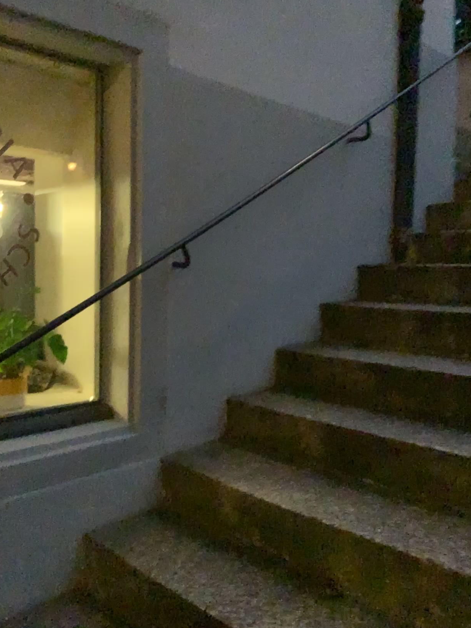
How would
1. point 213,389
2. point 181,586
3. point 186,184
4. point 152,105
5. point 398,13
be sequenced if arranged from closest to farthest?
point 181,586 < point 152,105 < point 186,184 < point 213,389 < point 398,13

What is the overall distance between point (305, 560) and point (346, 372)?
2.82 ft

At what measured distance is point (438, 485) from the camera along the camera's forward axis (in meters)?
1.81

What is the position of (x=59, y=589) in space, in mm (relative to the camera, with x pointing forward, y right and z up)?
(1926, -546, -854)

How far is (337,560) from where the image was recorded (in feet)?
5.50

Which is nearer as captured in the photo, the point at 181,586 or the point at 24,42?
the point at 181,586

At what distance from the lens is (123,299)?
2162mm

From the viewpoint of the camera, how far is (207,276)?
7.60 feet

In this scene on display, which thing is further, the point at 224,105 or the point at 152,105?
the point at 224,105

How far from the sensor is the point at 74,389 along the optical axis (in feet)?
7.70

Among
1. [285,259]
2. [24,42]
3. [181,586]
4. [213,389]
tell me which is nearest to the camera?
[181,586]

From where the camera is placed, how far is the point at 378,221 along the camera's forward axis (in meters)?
3.16

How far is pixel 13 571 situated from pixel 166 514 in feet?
1.69

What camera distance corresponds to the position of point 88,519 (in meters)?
2.01

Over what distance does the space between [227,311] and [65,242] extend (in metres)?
0.76

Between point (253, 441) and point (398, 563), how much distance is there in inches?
34.1

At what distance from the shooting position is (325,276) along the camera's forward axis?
286 cm

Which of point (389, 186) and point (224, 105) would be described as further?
point (389, 186)

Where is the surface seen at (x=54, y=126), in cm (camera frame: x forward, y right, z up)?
(232, -69, 72)

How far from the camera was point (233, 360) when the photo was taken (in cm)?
245

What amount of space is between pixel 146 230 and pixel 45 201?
0.84 m

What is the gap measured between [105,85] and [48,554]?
157 centimetres

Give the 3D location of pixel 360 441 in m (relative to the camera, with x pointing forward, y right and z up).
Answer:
(2.02, 0.41, -0.41)
